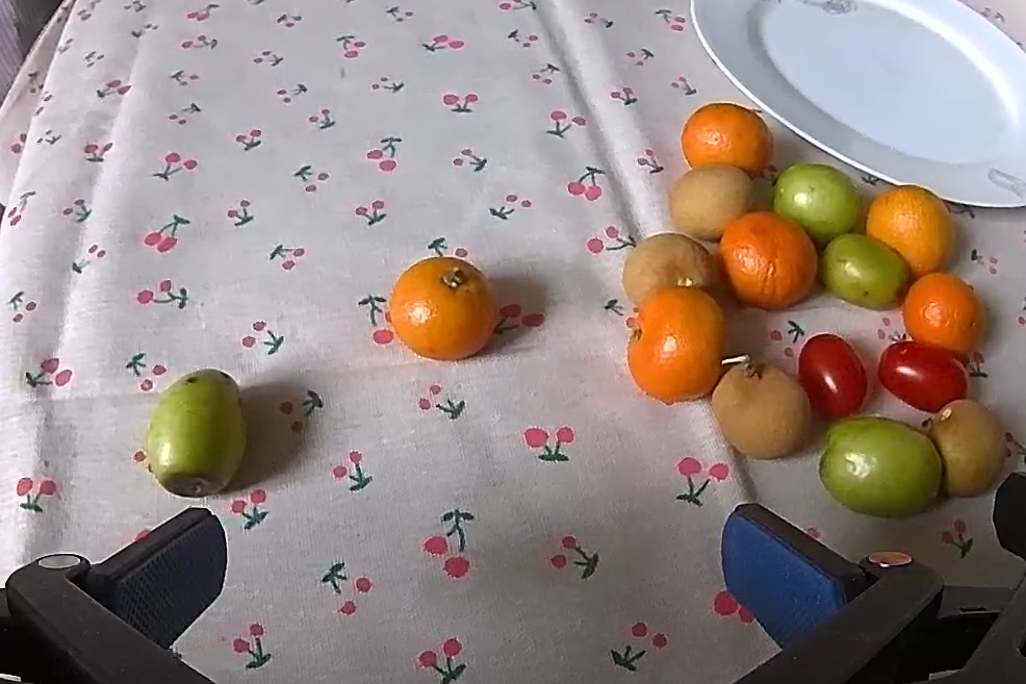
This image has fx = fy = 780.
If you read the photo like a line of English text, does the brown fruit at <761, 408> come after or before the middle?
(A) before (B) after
B
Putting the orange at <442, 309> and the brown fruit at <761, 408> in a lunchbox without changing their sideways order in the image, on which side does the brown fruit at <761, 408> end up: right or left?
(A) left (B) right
B
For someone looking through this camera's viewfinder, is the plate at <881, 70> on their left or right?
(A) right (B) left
A
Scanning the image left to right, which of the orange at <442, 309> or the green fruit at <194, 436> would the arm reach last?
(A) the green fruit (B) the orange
B
